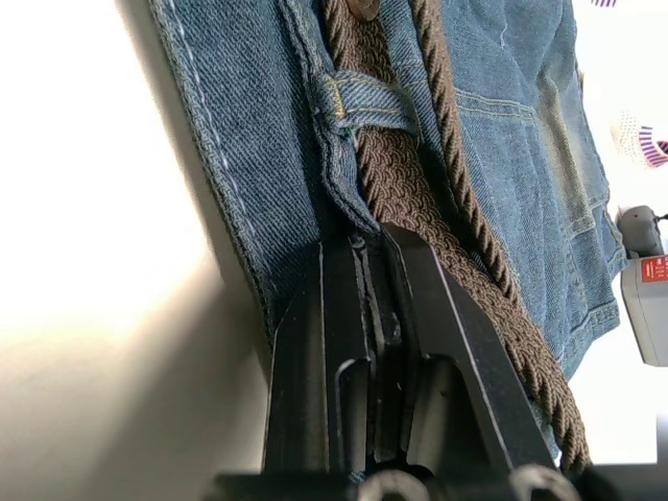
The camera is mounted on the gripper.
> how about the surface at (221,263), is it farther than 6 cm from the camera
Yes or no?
Yes.
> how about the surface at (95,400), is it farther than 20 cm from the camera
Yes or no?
No.
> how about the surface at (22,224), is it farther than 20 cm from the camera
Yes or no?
No.
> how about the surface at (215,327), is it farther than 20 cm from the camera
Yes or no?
No.
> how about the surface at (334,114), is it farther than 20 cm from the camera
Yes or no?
No.
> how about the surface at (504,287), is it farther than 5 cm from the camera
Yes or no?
Yes.
